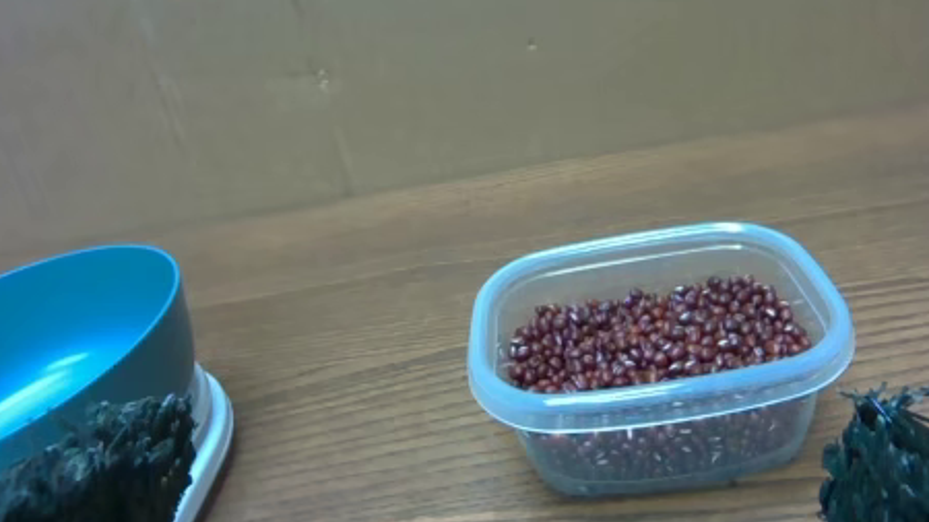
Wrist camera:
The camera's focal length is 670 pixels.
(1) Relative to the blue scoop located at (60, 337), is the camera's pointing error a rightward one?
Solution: yes
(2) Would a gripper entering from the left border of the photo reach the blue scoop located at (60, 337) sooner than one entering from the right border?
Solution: yes
